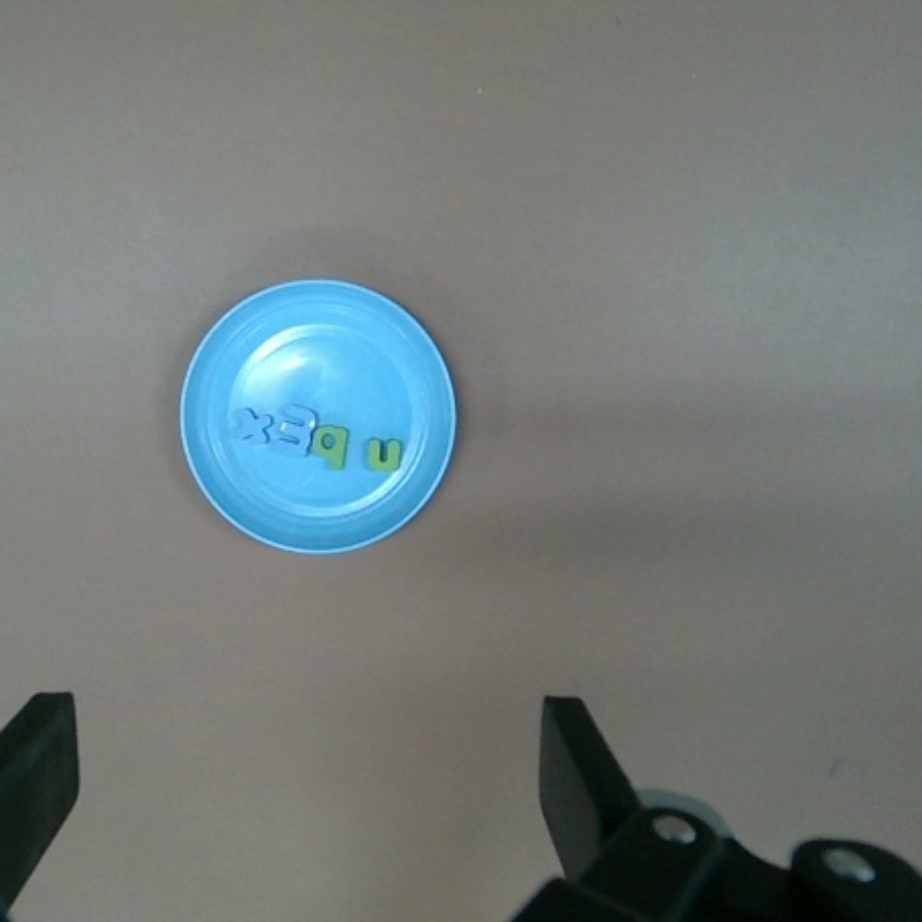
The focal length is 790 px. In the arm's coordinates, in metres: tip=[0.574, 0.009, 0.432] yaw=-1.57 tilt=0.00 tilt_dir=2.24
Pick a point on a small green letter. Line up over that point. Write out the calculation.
Small green letter: pixel (332, 439)
Where the gripper would land: (346, 474)
Offset right in the image ≈ -0.010 m
Offset up in the image ≈ 0.027 m
Image right, in the arm's axes = (cos(yaw), sin(yaw)) = (cos(-1.57), sin(-1.57)) = (0.001, -1.000)
Image up, in the arm's axes = (-sin(yaw), cos(yaw)) = (1.000, 0.001)
Move = offset right · image right + offset up · image up = -0.010 · (0.001, -1.000) + 0.027 · (1.000, 0.001) = (0.027, 0.010) m
Goal = tip + move = (0.574, 0.009) + (0.027, 0.010) = (0.601, 0.019) m
Distance to move = √(0.027² + 0.010²) = 0.029 m
Lined up already (within 0.02 m)? 0.029 ≥ 0.02, so no
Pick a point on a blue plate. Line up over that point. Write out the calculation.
Blue plate: pixel (317, 403)
Where the gripper would land: (346, 474)
Offset right in the image ≈ -0.020 m
Offset up in the image ≈ 0.055 m
Image right, in the arm's axes = (cos(yaw), sin(yaw)) = (cos(-1.57), sin(-1.57)) = (0.001, -1.000)
Image up, in the arm's axes = (-sin(yaw), cos(yaw)) = (1.000, 0.001)
Move = offset right · image right + offset up · image up = -0.020 · (0.001, -1.000) + 0.055 · (1.000, 0.001) = (0.055, 0.020) m
Goal = tip + move = (0.574, 0.009) + (0.055, 0.020) = (0.629, 0.029) m
Distance to move = √(0.055² + 0.020²) = 0.059 m
Lined up already (within 0.02 m)? 0.059 ≥ 0.02, so no
